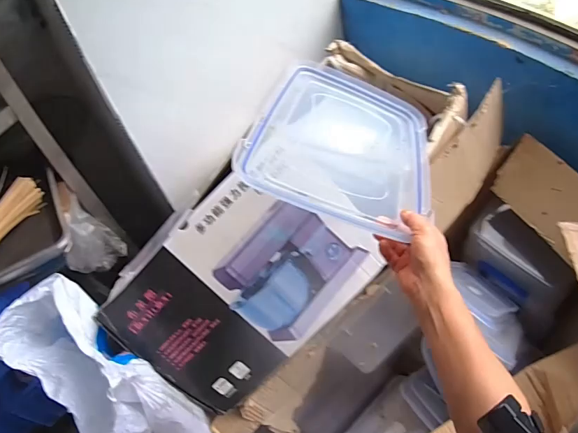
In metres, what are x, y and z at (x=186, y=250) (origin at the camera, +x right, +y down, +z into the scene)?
(-0.173, 0.056, 0.707)

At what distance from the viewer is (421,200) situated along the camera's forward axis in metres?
0.543

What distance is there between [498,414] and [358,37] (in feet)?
3.668

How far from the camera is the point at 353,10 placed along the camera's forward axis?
3.719 ft

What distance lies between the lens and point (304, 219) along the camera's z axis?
0.725m

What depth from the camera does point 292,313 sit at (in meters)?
0.761

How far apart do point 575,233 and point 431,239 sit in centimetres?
45.8

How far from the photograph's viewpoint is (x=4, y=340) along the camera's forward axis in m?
0.666

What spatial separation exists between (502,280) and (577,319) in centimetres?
25.1

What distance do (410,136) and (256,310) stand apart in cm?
40.6

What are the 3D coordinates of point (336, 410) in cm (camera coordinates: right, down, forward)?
(12.8, 53.0, 108.7)

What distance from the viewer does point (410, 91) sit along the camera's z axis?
0.959 metres

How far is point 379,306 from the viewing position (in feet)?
2.869

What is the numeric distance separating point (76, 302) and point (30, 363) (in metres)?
0.164

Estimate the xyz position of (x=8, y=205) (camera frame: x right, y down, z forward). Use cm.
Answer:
(-61.1, -2.9, 79.3)

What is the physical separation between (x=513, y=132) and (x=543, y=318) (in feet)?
1.547

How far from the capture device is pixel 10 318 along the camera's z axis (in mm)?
681

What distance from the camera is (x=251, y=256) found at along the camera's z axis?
72.8cm
